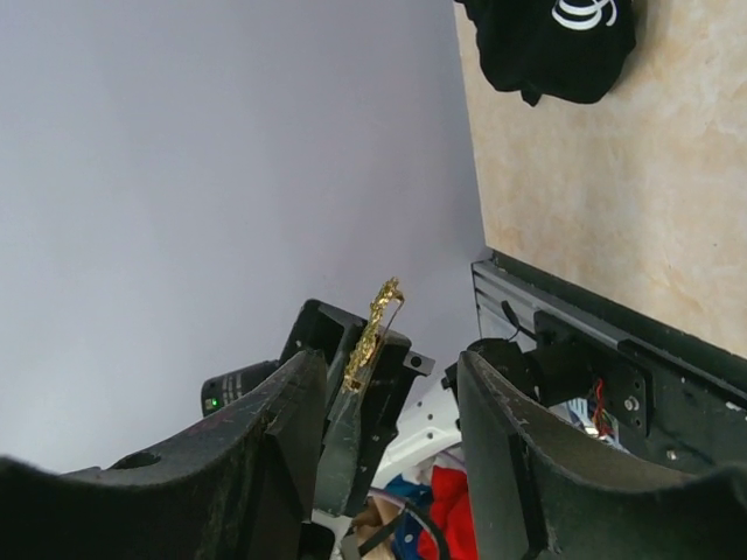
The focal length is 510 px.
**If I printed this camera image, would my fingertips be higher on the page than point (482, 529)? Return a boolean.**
true

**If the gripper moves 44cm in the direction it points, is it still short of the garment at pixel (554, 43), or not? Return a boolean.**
false

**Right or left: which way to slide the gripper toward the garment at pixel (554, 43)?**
right

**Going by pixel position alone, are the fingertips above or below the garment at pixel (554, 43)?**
below

